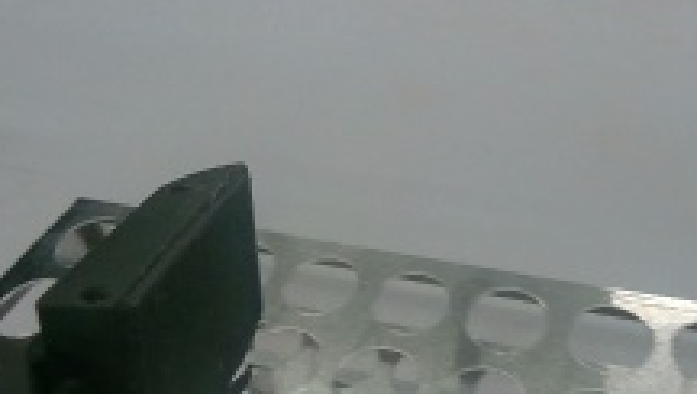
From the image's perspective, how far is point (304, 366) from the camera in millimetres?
159

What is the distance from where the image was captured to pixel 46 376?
0.241 feet

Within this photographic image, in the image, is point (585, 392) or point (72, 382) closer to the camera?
point (72, 382)

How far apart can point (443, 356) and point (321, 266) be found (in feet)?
0.14

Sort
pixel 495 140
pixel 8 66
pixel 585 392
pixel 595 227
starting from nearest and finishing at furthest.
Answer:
pixel 585 392
pixel 595 227
pixel 495 140
pixel 8 66

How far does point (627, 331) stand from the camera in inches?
5.92

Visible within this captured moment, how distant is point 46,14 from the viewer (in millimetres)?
505

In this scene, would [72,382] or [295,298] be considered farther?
[295,298]

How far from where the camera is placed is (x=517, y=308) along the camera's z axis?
16.0 cm

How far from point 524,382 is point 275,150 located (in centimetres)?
22.3

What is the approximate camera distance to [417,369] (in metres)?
0.15

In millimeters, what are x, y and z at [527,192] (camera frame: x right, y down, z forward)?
(77, -2, 295)

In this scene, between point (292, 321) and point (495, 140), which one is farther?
point (495, 140)

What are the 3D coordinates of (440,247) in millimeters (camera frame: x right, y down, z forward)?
(38, 20, 280)

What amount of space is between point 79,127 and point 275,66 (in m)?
0.11

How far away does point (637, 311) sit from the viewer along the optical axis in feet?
0.50

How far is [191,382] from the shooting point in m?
0.08

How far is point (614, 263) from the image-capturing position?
0.842ft

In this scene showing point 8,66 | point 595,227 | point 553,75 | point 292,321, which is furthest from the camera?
point 8,66

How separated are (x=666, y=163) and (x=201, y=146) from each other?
0.724ft

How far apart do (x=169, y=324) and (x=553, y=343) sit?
3.91 inches

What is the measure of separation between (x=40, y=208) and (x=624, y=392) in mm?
285

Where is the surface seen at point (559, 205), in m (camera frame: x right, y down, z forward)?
(0.089, 0.003, 0.286)
